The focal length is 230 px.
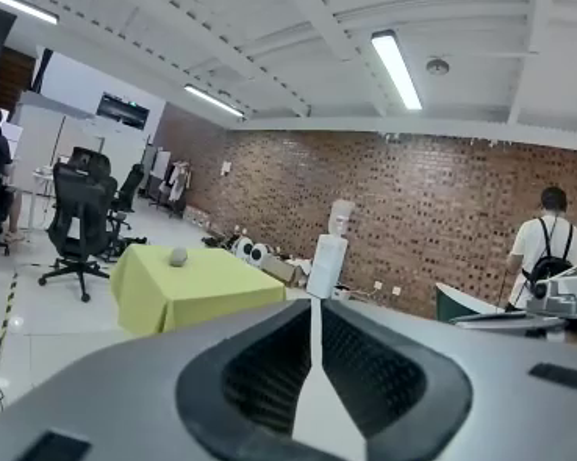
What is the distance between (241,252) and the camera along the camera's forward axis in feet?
12.180

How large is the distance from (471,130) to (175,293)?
10.749 feet

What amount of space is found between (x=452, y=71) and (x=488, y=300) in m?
2.571

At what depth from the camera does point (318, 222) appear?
3566 mm

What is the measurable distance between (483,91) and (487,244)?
1770 mm

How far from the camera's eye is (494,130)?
2.024 meters

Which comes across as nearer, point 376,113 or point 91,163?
point 91,163

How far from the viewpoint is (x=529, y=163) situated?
1.815 meters

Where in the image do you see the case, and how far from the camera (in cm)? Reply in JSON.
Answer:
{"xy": [179, 257], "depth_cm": 110.3}

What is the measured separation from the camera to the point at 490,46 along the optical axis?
1.207 m

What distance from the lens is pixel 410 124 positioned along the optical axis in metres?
2.688

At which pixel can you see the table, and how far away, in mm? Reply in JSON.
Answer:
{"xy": [202, 293], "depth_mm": 926}

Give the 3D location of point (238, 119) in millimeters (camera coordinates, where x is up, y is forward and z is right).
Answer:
(2525, 5010, -1200)

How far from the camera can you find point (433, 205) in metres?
2.544

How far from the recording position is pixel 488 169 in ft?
6.969

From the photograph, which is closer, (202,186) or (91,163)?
(91,163)

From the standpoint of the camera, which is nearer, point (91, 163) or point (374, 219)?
point (91, 163)

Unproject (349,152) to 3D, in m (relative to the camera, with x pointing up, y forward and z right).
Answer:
(1.157, 3.289, 0.907)

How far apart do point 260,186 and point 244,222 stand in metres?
0.763
